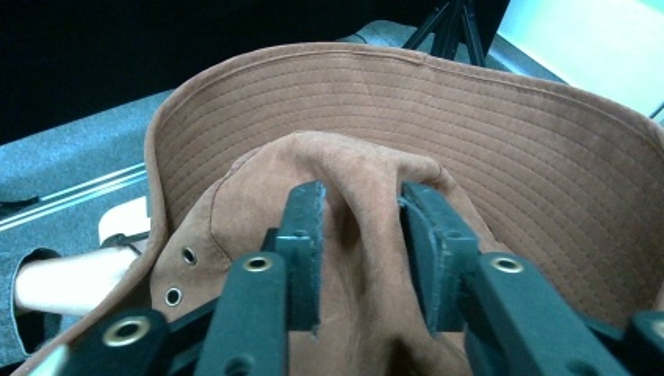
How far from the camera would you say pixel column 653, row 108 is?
approximately 108.8 centimeters

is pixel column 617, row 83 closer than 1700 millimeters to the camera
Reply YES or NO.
YES

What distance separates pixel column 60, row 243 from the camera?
approximately 113.5 centimeters

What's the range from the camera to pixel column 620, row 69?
approximately 112.7 centimeters

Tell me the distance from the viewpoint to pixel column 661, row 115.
approximately 108.3 centimeters

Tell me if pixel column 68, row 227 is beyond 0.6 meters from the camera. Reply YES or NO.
YES

